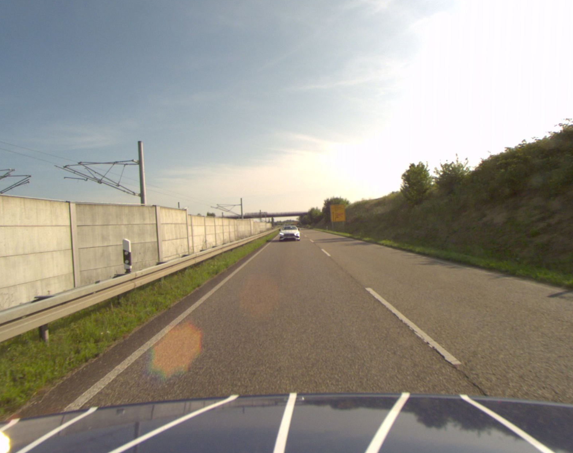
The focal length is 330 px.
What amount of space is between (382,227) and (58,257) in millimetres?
29412

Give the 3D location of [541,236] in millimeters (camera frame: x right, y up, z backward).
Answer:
(9828, -379, -12603)

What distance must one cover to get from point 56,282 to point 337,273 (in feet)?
36.4

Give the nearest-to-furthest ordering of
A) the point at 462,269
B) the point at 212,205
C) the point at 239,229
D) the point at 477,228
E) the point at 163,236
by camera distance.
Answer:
1. the point at 462,269
2. the point at 477,228
3. the point at 163,236
4. the point at 239,229
5. the point at 212,205

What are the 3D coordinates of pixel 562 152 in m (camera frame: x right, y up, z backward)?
(13.70, 3.63, -16.18)

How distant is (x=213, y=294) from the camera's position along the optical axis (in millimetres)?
8180

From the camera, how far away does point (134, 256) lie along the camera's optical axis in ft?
57.5

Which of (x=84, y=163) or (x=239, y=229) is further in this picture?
(x=239, y=229)

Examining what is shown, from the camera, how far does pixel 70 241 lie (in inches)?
566

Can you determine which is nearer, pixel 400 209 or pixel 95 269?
pixel 95 269

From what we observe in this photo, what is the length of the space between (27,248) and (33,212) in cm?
134

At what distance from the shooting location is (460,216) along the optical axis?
69.4 ft

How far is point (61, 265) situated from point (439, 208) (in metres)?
24.1

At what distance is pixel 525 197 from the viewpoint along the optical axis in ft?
54.9

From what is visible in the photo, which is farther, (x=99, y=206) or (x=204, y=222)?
(x=204, y=222)

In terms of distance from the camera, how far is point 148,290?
8.09 metres

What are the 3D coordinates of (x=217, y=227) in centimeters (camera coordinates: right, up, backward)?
(-877, -18, -4296)

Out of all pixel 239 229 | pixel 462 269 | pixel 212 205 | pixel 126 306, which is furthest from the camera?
pixel 212 205

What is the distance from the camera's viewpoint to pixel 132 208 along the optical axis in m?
17.5

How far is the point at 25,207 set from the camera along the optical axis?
39.8 ft

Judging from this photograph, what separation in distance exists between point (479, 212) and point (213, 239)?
29.1 meters

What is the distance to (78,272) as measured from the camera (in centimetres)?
1465

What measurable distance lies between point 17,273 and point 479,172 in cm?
2778
